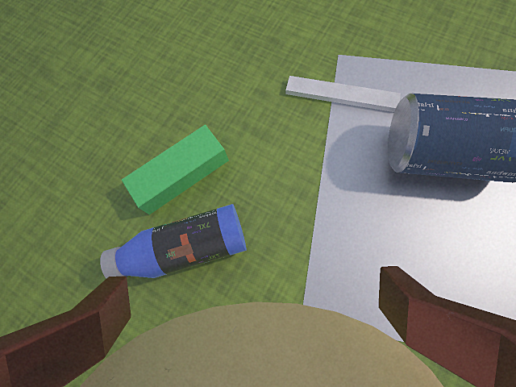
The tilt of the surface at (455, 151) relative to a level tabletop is 47 degrees.
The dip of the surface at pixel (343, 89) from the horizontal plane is 0 degrees.
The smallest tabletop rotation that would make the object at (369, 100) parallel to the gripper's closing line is 16 degrees.
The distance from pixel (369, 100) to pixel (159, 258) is 273 mm.
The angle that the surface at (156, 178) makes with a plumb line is 90 degrees.
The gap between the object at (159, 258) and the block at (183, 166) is 24 mm.
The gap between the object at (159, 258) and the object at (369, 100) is 150 mm.
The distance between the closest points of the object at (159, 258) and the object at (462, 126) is 157 mm.
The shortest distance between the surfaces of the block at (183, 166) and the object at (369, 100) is 100 mm.
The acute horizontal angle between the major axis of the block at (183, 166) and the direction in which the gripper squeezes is 33 degrees.
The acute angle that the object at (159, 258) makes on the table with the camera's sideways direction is 16 degrees.
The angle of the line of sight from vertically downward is 19 degrees.
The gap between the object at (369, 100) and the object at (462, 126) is 19 mm.
